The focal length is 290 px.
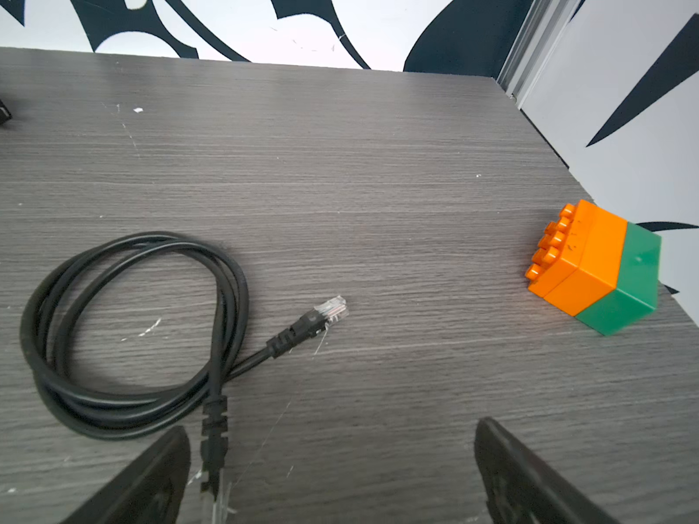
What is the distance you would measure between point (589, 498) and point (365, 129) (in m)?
0.285

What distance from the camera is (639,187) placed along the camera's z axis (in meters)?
0.300

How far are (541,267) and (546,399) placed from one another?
7.8cm

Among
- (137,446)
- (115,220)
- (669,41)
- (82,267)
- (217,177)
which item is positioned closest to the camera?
(137,446)

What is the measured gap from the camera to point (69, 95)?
0.865 feet

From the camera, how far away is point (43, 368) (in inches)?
4.88

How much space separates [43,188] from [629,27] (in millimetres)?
533

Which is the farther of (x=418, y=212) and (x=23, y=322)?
(x=418, y=212)

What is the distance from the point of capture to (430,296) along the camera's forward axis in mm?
187

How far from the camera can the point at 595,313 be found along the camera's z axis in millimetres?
182

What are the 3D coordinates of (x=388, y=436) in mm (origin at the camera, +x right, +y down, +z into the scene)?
(18, 77, 138)

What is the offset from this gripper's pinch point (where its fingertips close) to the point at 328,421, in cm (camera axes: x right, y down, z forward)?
(-0.4, 1.9, 4.4)

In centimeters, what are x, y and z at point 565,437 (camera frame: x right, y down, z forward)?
(10.6, 8.1, 15.0)

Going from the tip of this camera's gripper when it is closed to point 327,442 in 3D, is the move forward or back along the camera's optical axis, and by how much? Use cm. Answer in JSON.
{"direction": "forward", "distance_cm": 3.9}

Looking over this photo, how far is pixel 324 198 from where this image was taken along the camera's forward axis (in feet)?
0.746

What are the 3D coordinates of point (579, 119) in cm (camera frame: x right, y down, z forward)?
(26.9, -15.7, 36.1)

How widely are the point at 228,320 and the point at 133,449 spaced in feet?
0.205

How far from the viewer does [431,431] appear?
14.2 cm

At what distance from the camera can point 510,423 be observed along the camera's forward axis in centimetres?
15.0

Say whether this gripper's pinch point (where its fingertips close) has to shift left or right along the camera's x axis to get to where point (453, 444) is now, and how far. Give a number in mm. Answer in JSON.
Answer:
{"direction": "right", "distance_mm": 55}

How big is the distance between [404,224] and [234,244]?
121 millimetres

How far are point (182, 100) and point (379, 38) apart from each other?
0.257 m

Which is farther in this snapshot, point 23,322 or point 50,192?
point 50,192

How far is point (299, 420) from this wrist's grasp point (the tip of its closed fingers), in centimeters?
4.9

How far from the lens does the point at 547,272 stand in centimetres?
18.6

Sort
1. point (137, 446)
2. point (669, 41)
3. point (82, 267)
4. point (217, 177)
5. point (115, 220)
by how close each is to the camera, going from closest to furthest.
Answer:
1. point (137, 446)
2. point (82, 267)
3. point (115, 220)
4. point (217, 177)
5. point (669, 41)

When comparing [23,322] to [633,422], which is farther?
[633,422]
